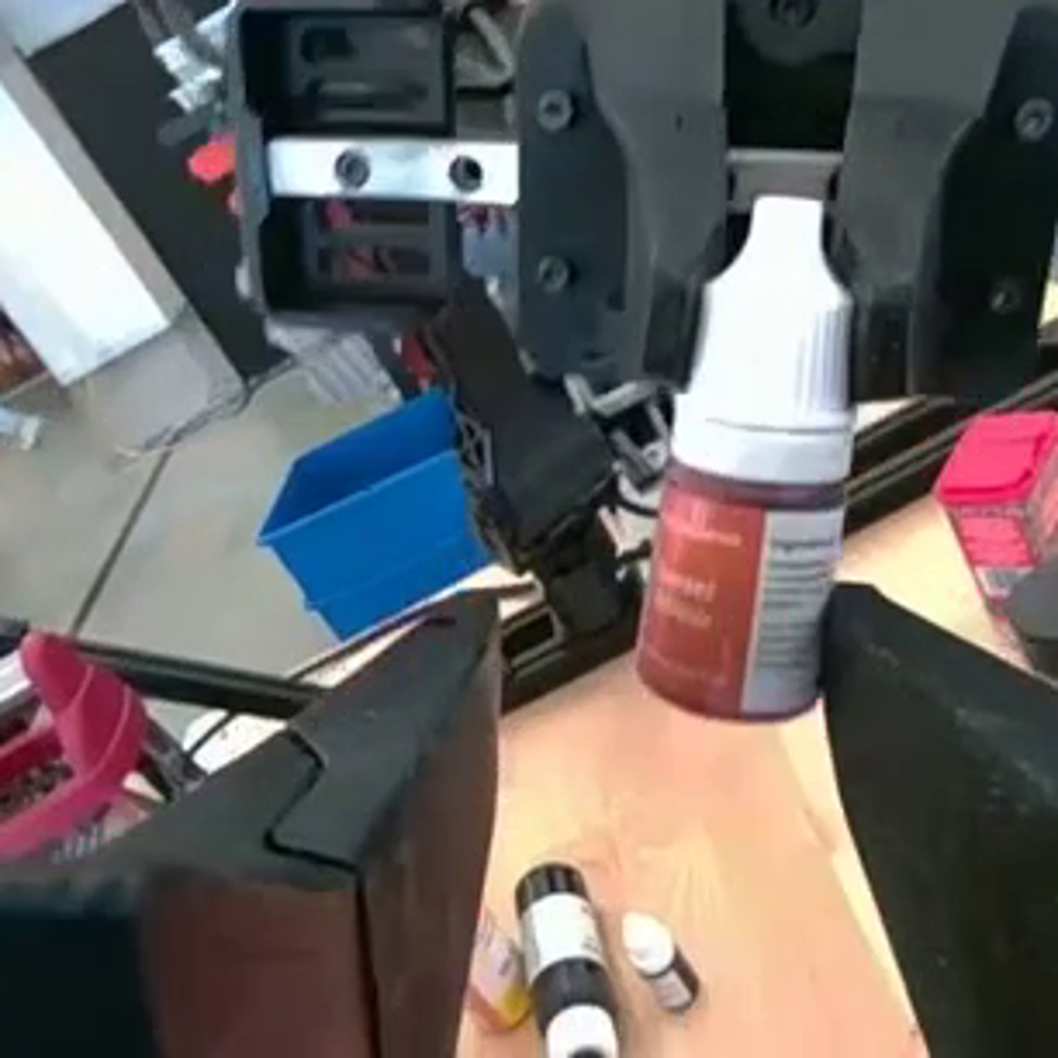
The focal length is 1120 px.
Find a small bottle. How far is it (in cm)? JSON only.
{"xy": [752, 537], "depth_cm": 10.3}
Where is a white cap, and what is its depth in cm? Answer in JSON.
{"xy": [765, 416], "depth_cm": 10.3}
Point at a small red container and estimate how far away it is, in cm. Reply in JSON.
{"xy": [1011, 492], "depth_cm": 51.1}
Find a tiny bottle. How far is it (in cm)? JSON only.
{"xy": [565, 966], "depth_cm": 47.0}
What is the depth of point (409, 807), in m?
0.068
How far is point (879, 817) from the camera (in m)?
0.090
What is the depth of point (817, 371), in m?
0.104
